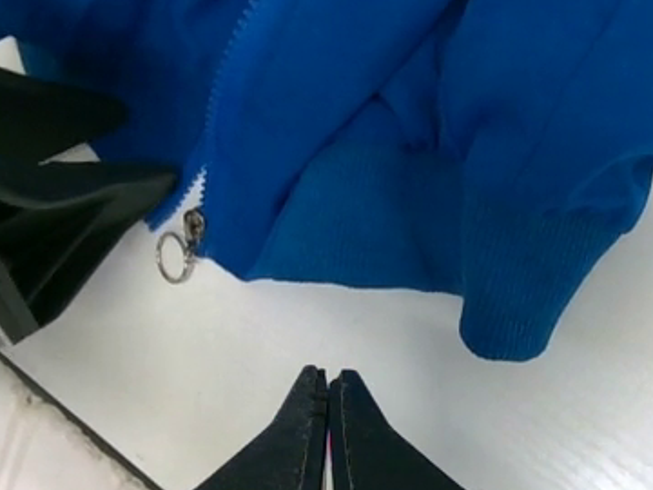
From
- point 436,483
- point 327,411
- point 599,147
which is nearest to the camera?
point 436,483

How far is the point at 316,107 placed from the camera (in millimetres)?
208

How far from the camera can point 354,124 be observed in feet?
0.693

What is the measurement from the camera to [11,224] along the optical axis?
223mm

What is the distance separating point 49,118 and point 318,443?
0.204 meters

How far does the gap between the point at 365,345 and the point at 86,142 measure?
0.137 meters

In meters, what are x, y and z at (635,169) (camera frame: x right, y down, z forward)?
(0.080, -0.019, 0.184)

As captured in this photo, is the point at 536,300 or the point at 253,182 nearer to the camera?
the point at 536,300

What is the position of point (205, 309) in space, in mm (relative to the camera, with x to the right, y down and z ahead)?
(-47, 25, 279)

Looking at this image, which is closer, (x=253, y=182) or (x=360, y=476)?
(x=360, y=476)

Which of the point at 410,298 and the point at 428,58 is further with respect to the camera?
the point at 410,298

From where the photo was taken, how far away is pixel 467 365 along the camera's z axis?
0.229 m

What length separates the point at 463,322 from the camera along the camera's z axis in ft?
0.637

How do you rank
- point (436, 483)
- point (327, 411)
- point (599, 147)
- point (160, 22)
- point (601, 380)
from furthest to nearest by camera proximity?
1. point (160, 22)
2. point (601, 380)
3. point (599, 147)
4. point (327, 411)
5. point (436, 483)

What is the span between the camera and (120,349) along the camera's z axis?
0.302 metres

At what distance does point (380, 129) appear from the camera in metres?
0.211

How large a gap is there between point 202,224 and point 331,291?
59 millimetres

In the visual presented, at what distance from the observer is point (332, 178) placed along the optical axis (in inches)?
8.54

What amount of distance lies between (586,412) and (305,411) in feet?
0.421

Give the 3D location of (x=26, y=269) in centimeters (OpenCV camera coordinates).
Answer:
(-10.0, 0.8, 23.9)

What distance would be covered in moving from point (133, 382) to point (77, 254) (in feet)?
0.228

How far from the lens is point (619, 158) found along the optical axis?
0.171m

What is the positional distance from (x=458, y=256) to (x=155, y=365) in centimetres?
14.5
